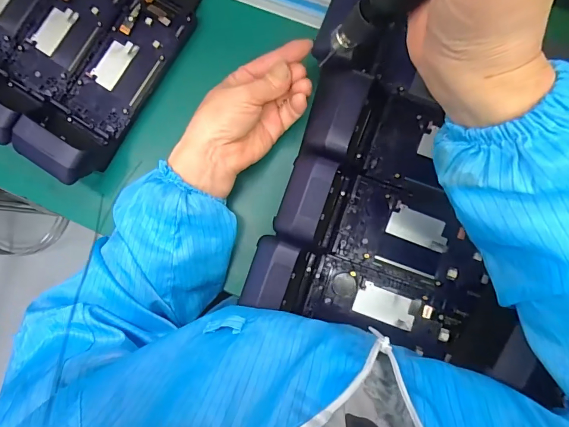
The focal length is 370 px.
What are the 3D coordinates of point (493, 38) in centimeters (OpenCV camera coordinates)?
(9.3, -8.0, 18.3)

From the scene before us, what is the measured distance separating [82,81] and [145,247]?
20.4 cm

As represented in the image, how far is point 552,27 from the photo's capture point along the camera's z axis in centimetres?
42.6

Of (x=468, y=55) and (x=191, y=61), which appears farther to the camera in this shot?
(x=191, y=61)

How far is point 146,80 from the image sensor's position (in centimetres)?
37.5

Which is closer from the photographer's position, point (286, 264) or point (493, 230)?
point (493, 230)

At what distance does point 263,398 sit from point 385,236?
21.0 cm

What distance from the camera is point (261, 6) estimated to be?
40.8cm

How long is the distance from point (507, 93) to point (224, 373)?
0.23m

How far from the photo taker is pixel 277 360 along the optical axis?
0.839 feet

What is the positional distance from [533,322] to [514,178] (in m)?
0.12

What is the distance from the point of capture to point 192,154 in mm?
320

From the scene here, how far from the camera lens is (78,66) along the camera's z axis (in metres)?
0.37

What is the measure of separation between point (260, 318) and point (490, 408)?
0.15 metres

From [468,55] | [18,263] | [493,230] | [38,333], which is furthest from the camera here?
[18,263]

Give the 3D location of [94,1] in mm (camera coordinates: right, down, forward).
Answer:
(-210, -234, 375)

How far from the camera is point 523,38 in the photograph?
0.628 ft

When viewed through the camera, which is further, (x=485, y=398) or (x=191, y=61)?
(x=191, y=61)

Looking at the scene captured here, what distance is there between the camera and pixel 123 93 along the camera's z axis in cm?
37.9

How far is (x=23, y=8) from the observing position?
372mm

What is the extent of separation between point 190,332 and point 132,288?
0.236ft

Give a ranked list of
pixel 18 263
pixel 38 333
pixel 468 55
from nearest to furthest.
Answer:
pixel 468 55 → pixel 38 333 → pixel 18 263

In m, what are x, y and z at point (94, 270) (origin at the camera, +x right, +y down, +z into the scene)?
(-0.174, 0.053, 0.319)
